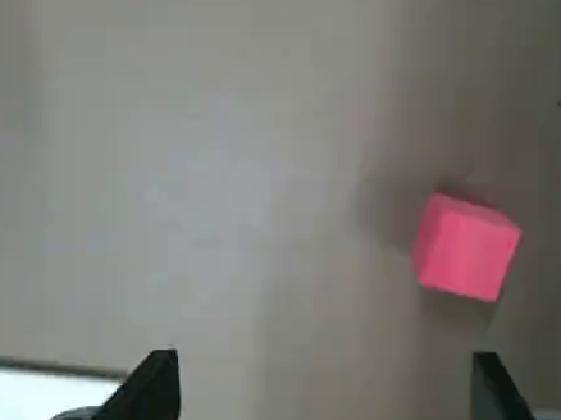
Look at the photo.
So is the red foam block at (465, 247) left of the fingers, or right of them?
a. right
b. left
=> a
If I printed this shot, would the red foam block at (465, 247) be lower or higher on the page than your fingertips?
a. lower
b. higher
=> b
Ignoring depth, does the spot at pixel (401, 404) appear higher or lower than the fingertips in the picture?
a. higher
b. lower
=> b
